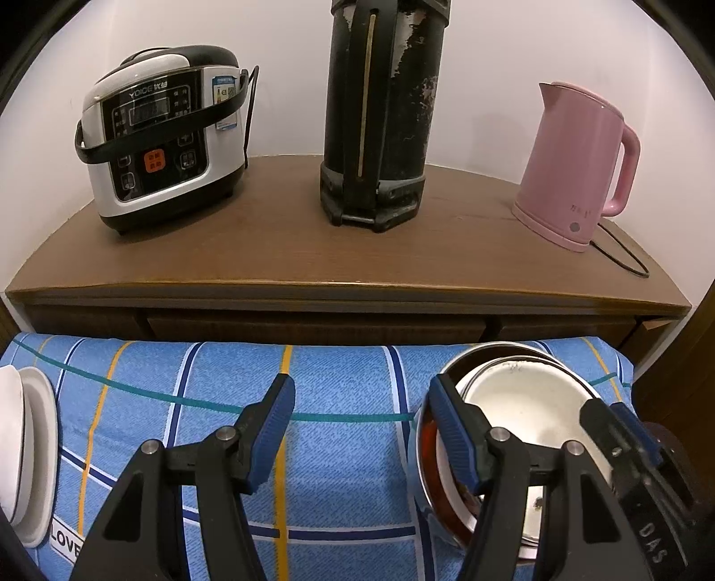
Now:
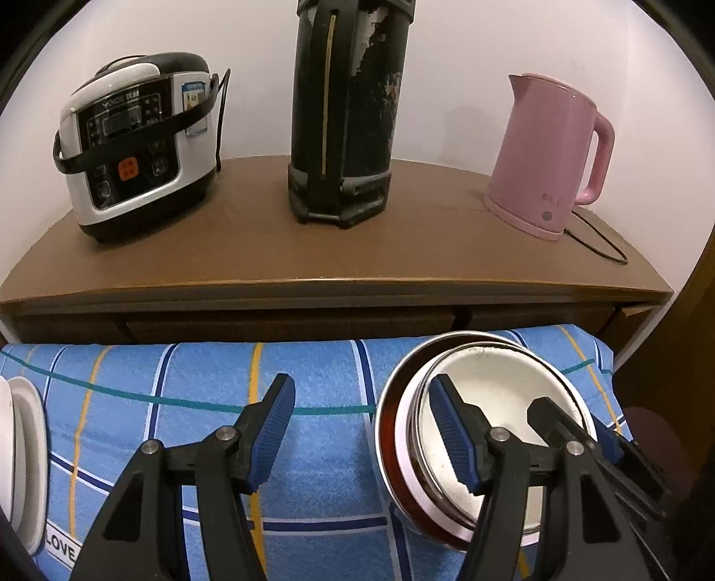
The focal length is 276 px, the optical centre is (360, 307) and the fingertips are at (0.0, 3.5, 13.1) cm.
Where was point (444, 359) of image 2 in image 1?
[485, 369]
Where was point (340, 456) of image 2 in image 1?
[371, 465]
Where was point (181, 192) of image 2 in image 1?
[208, 187]
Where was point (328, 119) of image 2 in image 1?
[366, 121]
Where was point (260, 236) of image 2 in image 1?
[292, 236]
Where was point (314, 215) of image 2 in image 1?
[348, 217]
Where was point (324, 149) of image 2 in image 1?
[361, 151]
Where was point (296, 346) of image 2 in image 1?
[329, 351]
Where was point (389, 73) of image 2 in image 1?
[427, 77]
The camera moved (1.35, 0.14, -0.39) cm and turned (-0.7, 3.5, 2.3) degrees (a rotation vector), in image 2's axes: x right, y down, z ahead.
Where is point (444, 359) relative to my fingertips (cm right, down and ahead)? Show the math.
Same point in image 1: (485, 369)
Lens distortion: too large to triangulate
Estimated depth ≈ 13.9 cm
Right of the camera ≈ 4.5 cm
Down from the camera ≈ 2.7 cm
From the fingertips = (right, down, depth) - fingertips = (4.5, 2.7, 13.9) - (0.0, 3.5, 13.1) = (4.5, -0.8, 0.8) cm
Is that point where the fingertips would close? maybe
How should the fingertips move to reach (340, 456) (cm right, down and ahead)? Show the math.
Same point in image 1: (371, 465)
Lens distortion: too large to triangulate
Estimated depth ≈ 15.3 cm
Right of the camera ≈ -1.2 cm
Down from the camera ≈ 9.2 cm
From the fingertips = (right, down, depth) - fingertips = (-1.2, 9.2, 15.3) - (0.0, 3.5, 13.1) = (-1.2, 5.7, 2.2) cm
Is that point where the fingertips would close? no
